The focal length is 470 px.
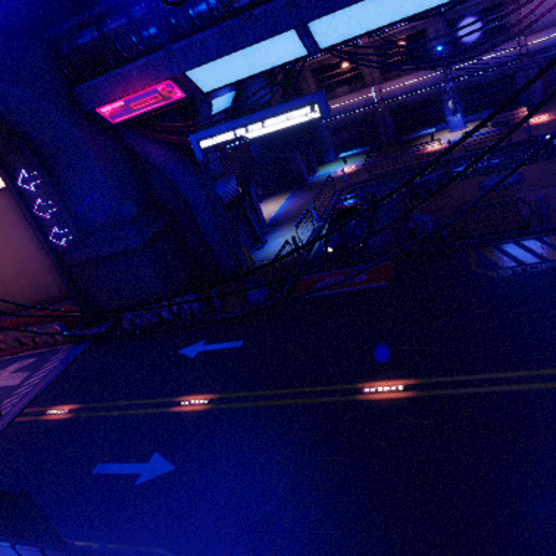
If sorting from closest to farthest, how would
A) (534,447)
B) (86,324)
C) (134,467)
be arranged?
1. (534,447)
2. (134,467)
3. (86,324)

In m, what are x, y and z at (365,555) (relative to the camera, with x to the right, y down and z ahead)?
(1.67, 5.25, 9.14)

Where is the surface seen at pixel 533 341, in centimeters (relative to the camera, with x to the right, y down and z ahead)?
(681, 168, 1245)

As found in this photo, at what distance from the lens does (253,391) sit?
1489 cm

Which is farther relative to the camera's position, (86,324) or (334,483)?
(86,324)

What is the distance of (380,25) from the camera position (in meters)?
15.6

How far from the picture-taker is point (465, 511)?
361 inches

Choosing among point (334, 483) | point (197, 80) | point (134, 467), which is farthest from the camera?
point (197, 80)

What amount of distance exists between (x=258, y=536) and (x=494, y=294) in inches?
392

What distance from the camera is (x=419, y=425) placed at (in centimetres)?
1137

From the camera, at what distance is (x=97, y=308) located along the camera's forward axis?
2425 cm

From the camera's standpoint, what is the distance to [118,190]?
20947 mm

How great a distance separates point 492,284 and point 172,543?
11.9 meters

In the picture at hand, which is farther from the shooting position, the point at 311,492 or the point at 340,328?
the point at 340,328

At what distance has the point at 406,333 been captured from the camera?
14.8 m

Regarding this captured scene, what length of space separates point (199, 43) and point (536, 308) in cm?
1433

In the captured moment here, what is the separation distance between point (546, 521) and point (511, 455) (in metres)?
1.52

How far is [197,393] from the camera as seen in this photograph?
52.2 ft

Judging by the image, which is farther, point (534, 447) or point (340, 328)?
point (340, 328)

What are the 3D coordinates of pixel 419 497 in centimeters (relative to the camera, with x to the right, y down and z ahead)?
(291, 447, 975)

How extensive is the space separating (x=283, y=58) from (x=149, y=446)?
14.0m

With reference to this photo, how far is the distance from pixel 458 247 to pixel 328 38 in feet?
30.3

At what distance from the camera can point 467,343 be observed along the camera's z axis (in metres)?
13.3
